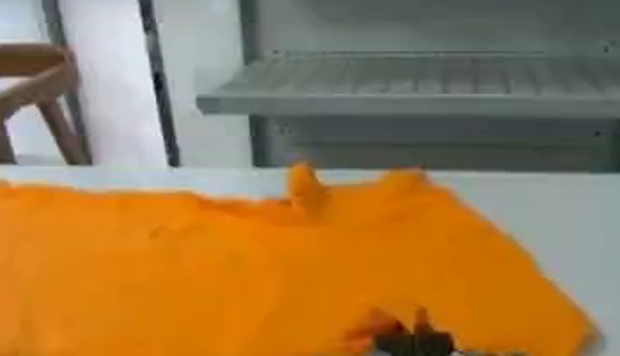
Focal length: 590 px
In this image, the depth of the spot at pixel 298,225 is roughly 45.6 cm.
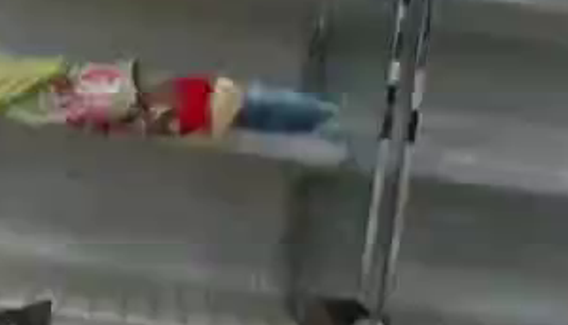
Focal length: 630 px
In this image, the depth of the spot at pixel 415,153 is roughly 105.6 cm.
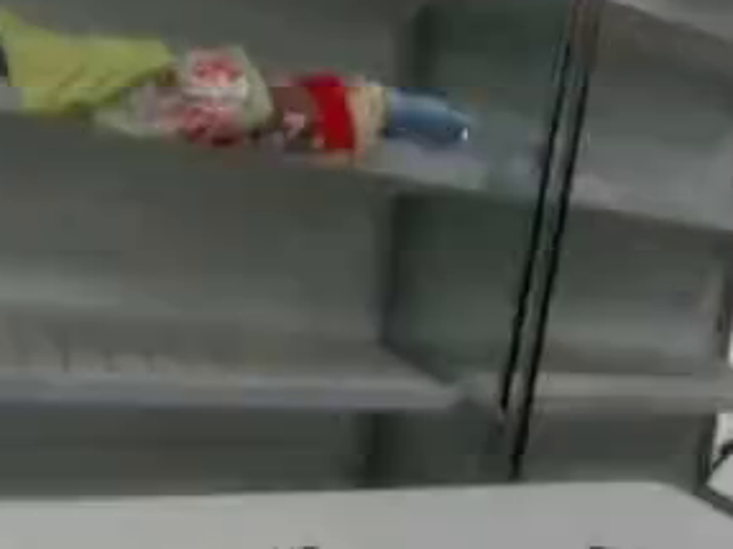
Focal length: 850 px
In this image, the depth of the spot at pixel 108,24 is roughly 144.8 cm.
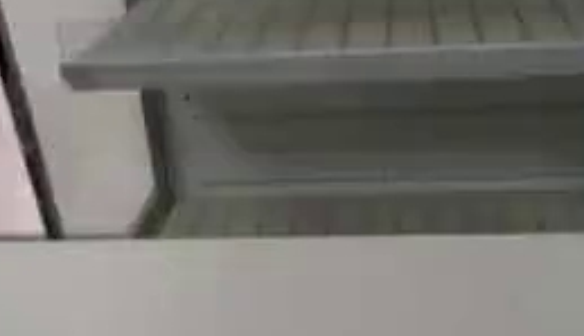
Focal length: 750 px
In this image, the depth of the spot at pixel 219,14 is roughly 113.5 cm.
